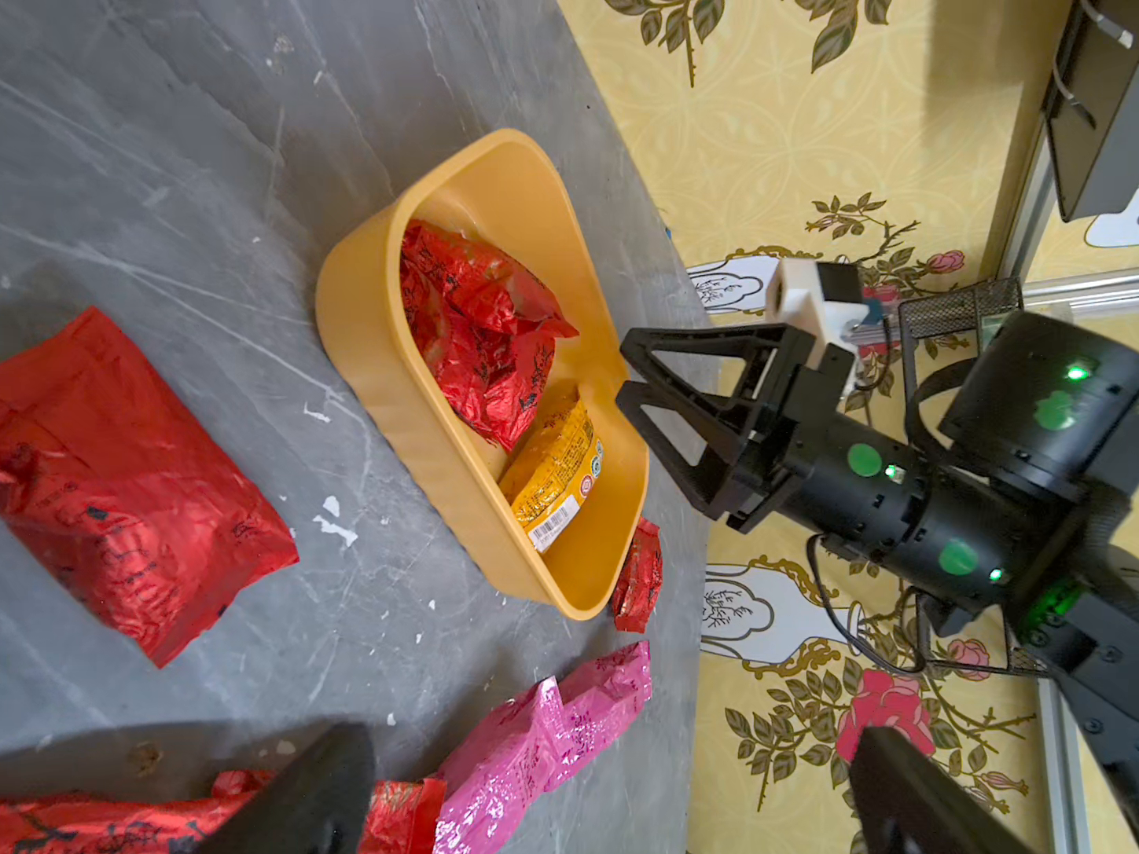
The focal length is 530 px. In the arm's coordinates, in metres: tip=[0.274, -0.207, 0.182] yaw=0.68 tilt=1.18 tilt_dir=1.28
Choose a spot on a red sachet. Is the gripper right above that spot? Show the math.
Red sachet: pixel (130, 505)
Going straight down, the gripper lands at: (148, 649)
Error right in the picture ≈ -0.014 m
Error up in the picture ≈ 0.042 m
Picture right, in the arm's axes = (cos(yaw), sin(yaw)) = (cos(0.68), sin(0.68)) = (0.778, 0.629)
Picture up, in the arm's axes = (-sin(yaw), cos(yaw)) = (-0.629, 0.778)
Move = error right × picture right + error up × picture up = -0.014 × (0.778, 0.629) + 0.042 × (-0.629, 0.778) = (-0.037, 0.024) m
Goal = tip + move = (0.274, -0.207) + (-0.037, 0.024) = (0.237, -0.183) m
Distance to move = √((-0.037)² + 0.024²) = 0.044 m
Lined up (within 0.02 m)? 0.044 ≥ 0.02, so no
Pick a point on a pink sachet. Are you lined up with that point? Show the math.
Pink sachet: pixel (539, 738)
Going straight down, the gripper lands at: (148, 649)
Error right in the picture ≈ 0.185 m
Error up in the picture ≈ -0.088 m
Picture right, in the arm's axes = (cos(yaw), sin(yaw)) = (cos(0.68), sin(0.68)) = (0.778, 0.629)
Picture up, in the arm's axes = (-sin(yaw), cos(yaw)) = (-0.629, 0.778)
Move = error right × picture right + error up × picture up = 0.185 × (0.778, 0.629) + (-0.088) × (-0.629, 0.778) = (0.199, 0.048) m
Goal = tip + move = (0.274, -0.207) + (0.199, 0.048) = (0.473, -0.159) m
Distance to move = √(0.199² + 0.048²) = 0.205 m
Lined up (within 0.02 m)? 0.205 ≥ 0.02, so no
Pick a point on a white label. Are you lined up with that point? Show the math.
White label: pixel (549, 528)
Going straight down, the gripper lands at: (148, 649)
Error right in the picture ≈ 0.215 m
Error up in the picture ≈ 0.027 m
Picture right, in the arm's axes = (cos(yaw), sin(yaw)) = (cos(0.68), sin(0.68)) = (0.778, 0.629)
Picture up, in the arm's axes = (-sin(yaw), cos(yaw)) = (-0.629, 0.778)
Move = error right × picture right + error up × picture up = 0.215 × (0.778, 0.629) + 0.027 × (-0.629, 0.778) = (0.150, 0.156) m
Goal = tip + move = (0.274, -0.207) + (0.150, 0.156) = (0.424, -0.051) m
Distance to move = √(0.150² + 0.156²) = 0.216 m
Lined up (within 0.02 m)? 0.216 ≥ 0.02, so no
